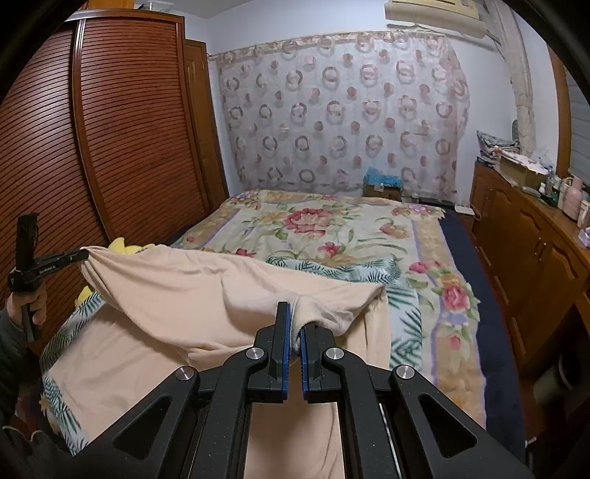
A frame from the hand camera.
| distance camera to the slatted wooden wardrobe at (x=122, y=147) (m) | 0.74 |
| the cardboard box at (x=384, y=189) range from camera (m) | 1.62 |
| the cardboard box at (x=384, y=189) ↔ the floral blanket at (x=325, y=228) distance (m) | 0.80 |
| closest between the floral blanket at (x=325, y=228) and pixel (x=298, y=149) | floral blanket at (x=325, y=228) |
